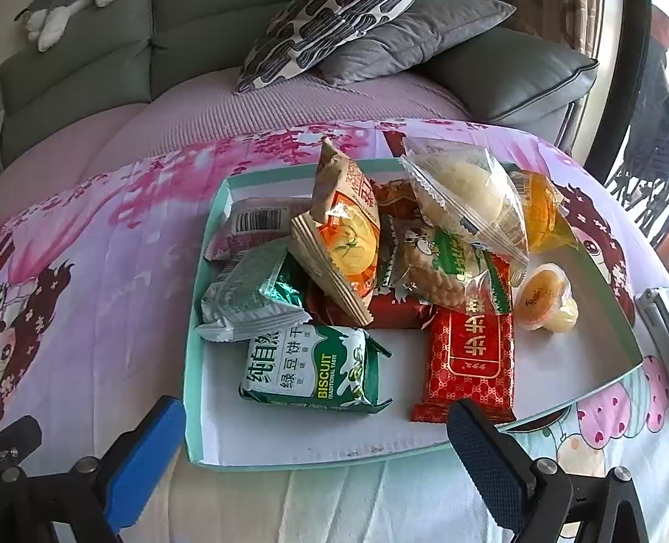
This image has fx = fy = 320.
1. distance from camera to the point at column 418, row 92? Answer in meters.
0.479 meters
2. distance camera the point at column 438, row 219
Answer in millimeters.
166 millimeters
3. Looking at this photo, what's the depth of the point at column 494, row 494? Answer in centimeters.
6.2 centimeters
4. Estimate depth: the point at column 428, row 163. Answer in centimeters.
15.5 centimeters
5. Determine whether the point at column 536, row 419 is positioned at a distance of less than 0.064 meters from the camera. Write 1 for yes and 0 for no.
0
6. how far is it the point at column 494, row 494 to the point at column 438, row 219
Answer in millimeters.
137 millimeters
